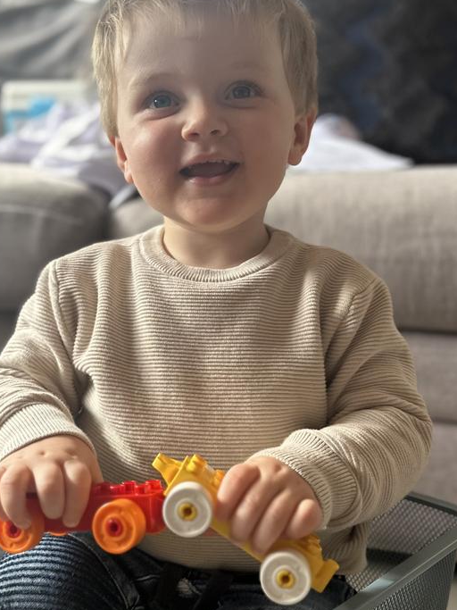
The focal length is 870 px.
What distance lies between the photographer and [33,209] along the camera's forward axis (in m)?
1.15

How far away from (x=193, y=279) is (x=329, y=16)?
922 millimetres

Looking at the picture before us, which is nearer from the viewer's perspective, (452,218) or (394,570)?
(394,570)

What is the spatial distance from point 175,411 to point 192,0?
31cm

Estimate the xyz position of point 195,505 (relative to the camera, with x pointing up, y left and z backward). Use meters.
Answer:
(-0.11, 0.02, -0.47)

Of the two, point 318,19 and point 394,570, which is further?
point 318,19

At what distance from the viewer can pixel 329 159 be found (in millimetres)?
1331

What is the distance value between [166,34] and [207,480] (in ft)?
1.12

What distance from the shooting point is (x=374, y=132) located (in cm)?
147

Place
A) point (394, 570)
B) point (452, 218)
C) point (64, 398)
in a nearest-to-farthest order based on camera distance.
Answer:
point (394, 570) → point (64, 398) → point (452, 218)

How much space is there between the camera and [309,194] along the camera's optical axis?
3.50ft

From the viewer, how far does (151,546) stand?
2.22 ft

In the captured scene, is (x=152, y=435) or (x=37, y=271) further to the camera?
(x=37, y=271)

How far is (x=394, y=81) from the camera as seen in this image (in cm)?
145

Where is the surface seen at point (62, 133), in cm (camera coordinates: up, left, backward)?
(29, 28, -144)

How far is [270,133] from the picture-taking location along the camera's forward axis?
0.67 meters

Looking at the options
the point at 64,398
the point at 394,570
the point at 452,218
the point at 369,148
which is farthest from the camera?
the point at 369,148

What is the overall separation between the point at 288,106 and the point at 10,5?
4.44ft

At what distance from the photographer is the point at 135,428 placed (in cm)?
66

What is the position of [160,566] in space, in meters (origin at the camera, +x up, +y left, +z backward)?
(-0.20, 0.05, -0.68)

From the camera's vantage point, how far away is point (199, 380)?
0.67 metres

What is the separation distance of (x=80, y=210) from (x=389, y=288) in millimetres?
428

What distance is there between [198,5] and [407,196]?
1.50 feet
